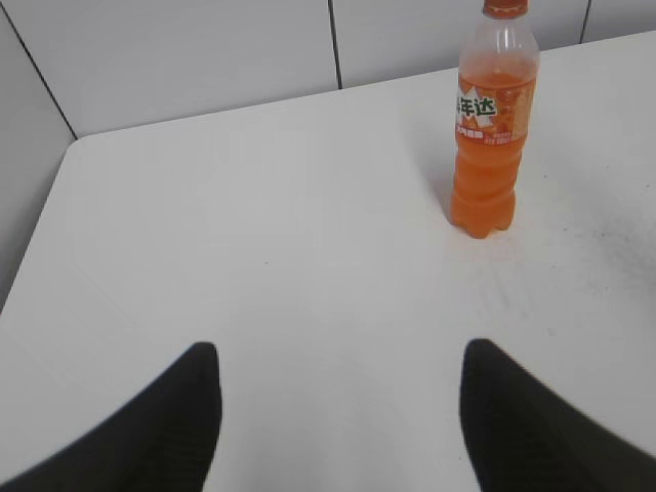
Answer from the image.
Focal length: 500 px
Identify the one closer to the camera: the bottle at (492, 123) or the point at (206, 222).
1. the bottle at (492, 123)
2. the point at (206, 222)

1.

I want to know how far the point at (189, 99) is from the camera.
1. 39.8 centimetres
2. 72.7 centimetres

2.

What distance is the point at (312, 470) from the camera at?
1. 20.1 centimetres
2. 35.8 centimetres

2.

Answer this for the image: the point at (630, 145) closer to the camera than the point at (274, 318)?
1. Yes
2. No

2.

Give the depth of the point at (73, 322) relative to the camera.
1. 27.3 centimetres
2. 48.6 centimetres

2.

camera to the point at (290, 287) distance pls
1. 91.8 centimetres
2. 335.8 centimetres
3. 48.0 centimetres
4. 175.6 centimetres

3.

